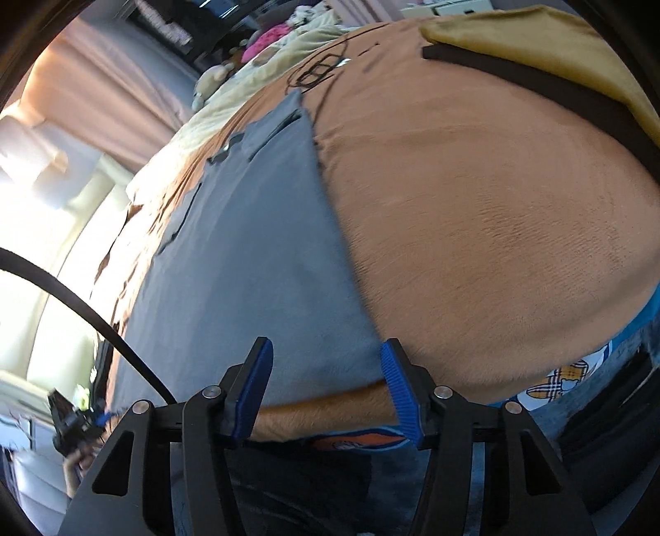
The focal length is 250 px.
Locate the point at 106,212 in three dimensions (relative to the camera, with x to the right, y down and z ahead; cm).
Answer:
(-143.7, -43.5, 121.0)

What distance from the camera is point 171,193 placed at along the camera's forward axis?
83.8 centimetres

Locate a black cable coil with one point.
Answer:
(317, 74)

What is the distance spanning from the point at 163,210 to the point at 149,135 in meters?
0.947

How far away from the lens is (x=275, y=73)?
87.0 centimetres

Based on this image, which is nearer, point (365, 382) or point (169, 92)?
point (365, 382)

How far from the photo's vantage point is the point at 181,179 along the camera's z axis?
0.851 metres

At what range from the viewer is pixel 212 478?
4.5 centimetres

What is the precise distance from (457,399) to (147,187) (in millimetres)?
1528

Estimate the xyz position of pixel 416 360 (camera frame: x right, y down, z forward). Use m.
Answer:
(0.047, 0.042, 0.129)

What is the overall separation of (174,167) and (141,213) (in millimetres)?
272

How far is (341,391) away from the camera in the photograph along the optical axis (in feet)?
0.465

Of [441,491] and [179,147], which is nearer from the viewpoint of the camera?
[441,491]

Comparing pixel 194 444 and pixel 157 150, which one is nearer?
pixel 194 444

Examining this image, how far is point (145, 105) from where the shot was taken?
3.386ft

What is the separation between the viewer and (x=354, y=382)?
0.139m

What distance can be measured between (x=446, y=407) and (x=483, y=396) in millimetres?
58
